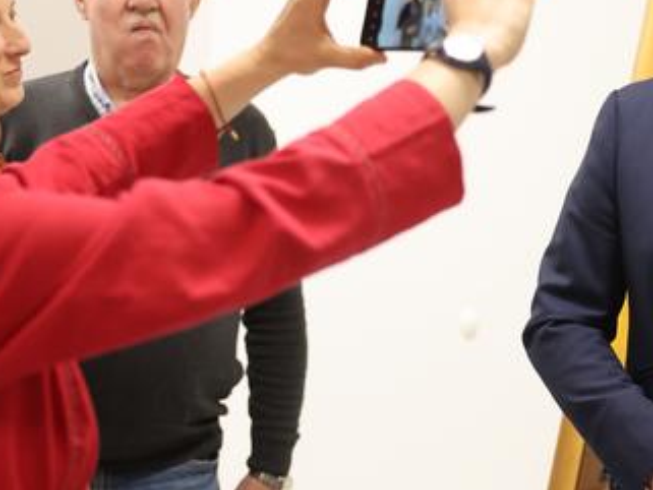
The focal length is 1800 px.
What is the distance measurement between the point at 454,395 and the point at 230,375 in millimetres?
1378

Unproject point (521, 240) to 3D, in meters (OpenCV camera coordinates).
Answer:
(0.46, -0.01, 4.23)

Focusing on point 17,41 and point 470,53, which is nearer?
point 470,53

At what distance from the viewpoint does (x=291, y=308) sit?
3.30 metres

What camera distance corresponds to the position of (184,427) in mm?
2972

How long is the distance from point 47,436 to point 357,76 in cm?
323

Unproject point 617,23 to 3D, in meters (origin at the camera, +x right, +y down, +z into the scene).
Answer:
(0.65, -0.50, 3.99)

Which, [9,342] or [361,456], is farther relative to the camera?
[361,456]

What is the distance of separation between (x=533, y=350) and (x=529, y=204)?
1.61 metres

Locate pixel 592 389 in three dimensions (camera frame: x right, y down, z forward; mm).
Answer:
(370, 201, 2489)

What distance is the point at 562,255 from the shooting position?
2.64 metres

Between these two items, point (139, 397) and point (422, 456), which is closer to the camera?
point (139, 397)

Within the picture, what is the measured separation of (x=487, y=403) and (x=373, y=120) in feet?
9.62

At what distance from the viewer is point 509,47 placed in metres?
1.53

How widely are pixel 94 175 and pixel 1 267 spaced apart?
45 cm

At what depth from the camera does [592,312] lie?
8.54ft

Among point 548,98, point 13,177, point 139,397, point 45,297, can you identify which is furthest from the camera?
point 548,98

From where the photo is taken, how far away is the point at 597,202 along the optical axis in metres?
2.62

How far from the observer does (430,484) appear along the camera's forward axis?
4.45 m

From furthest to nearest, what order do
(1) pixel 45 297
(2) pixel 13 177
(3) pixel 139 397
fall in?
1. (3) pixel 139 397
2. (2) pixel 13 177
3. (1) pixel 45 297

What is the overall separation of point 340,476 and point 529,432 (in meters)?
0.69

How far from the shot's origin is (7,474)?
1.46 meters

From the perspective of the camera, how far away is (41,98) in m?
3.06
